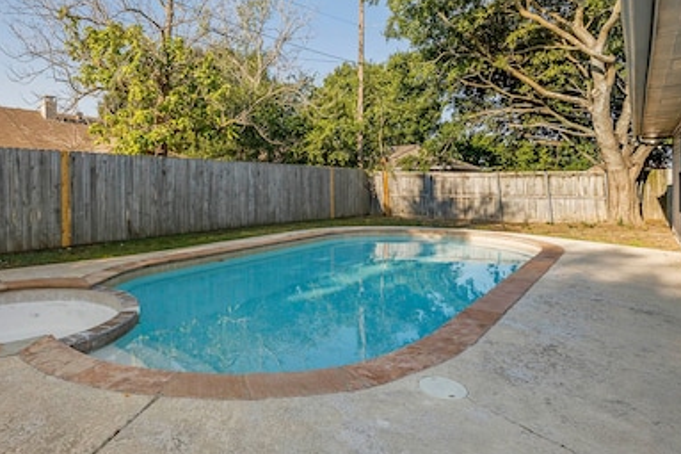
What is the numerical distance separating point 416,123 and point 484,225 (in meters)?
3.62

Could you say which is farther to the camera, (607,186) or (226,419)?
(607,186)

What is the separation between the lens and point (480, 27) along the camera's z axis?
12.4m

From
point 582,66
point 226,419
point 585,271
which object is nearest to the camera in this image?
point 226,419

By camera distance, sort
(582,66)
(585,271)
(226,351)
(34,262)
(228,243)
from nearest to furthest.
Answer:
(226,351) → (34,262) → (585,271) → (228,243) → (582,66)

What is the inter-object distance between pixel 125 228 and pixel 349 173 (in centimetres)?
809

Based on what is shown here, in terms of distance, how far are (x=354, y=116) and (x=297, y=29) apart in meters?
3.94

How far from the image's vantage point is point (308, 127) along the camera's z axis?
1470cm

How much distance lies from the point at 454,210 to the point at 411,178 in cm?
167

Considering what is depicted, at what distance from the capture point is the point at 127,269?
5.13m

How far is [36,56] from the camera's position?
8.47 meters

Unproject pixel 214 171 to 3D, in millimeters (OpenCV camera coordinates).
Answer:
(-2915, -1278, 9424)

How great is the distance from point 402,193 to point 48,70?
11.4 metres

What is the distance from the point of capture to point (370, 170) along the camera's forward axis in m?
15.5

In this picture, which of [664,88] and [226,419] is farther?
[664,88]

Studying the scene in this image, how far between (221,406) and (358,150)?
523 inches

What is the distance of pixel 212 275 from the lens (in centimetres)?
626

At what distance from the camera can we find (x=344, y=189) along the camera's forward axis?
1405 cm

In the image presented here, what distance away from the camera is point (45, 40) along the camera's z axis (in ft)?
27.8

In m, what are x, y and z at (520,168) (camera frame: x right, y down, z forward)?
(5.78, -2.12, 16.04)

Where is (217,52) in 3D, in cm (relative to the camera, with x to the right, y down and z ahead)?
(-345, -492, 1125)

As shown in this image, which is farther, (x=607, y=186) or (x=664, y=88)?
(x=607, y=186)

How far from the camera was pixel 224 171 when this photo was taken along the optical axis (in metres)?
9.73
